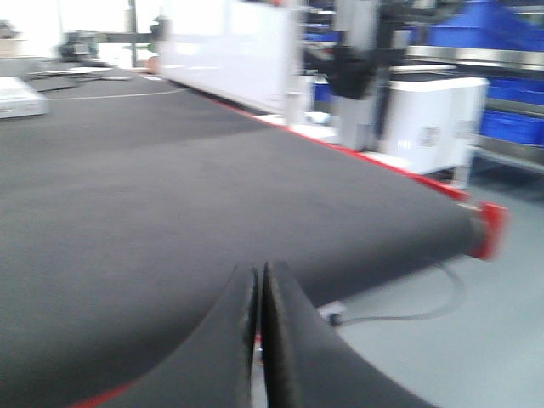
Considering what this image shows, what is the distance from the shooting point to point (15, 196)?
0.693m

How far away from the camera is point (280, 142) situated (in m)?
1.046

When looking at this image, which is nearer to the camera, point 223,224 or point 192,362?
point 192,362

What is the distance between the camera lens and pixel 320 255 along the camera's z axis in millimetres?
531

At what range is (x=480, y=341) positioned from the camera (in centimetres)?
151.6

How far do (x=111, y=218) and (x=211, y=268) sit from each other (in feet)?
0.684

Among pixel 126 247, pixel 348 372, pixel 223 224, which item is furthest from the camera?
pixel 223 224

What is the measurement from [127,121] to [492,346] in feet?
4.757

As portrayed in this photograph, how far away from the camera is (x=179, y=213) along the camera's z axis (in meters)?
0.632

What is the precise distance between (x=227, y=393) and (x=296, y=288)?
0.154 ft

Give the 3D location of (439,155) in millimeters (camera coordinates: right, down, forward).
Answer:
(796, -136, 1905)

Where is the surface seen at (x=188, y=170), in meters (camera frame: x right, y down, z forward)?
(-0.146, -0.029, 0.831)

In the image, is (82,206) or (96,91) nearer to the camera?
(82,206)

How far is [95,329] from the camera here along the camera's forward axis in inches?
15.48

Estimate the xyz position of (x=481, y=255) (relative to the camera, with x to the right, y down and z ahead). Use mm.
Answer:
(356, 114, 689)

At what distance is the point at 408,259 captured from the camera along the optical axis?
60.0cm

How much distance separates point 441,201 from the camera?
697mm

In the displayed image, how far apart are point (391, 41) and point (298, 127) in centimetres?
70.5

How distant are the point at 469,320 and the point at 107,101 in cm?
161.3

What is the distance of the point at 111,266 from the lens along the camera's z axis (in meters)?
0.491

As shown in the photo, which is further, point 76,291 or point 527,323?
point 527,323

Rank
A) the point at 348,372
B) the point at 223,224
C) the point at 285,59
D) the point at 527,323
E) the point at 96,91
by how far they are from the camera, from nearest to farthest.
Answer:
1. the point at 348,372
2. the point at 223,224
3. the point at 285,59
4. the point at 527,323
5. the point at 96,91

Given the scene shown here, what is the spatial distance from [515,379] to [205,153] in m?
1.235
